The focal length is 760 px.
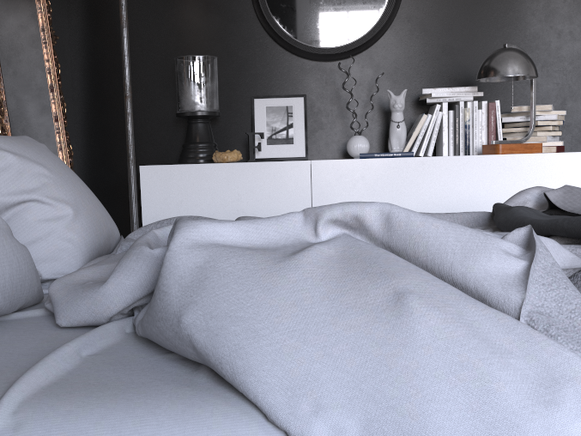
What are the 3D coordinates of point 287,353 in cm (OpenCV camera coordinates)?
(0, 18, 100)

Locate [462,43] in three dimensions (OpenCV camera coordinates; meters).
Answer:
(1.05, -1.06, 4.69)

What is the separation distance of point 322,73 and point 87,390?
12.7 ft

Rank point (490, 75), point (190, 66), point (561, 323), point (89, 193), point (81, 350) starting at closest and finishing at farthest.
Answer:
point (561, 323), point (81, 350), point (89, 193), point (490, 75), point (190, 66)

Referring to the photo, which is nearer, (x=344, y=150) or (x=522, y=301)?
(x=522, y=301)

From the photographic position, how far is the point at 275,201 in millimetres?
4119

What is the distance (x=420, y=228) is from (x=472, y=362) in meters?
0.33

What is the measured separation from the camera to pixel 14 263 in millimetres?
1500

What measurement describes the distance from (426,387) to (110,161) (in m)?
4.07

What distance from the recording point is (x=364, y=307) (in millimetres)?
1063

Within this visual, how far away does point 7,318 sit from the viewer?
5.10ft

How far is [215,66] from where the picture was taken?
4.51 m

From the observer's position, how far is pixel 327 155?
187 inches

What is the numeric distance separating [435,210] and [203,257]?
307 cm

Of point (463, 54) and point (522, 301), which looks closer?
point (522, 301)

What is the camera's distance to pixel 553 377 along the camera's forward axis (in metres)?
0.94

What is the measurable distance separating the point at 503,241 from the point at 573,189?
1.39 meters

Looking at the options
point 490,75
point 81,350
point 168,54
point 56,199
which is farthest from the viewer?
point 168,54

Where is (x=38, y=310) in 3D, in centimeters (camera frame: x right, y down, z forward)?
(-54, 20, 160)

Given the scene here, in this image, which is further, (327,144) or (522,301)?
(327,144)

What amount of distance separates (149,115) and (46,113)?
0.94 m

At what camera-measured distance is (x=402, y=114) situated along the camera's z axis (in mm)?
4414

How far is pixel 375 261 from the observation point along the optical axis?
119cm
